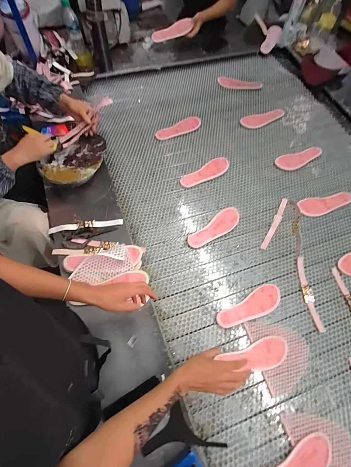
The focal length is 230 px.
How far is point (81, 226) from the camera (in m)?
0.781
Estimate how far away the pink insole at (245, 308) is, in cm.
72.1
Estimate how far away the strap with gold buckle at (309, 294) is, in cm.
76.0
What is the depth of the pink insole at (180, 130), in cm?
104.9
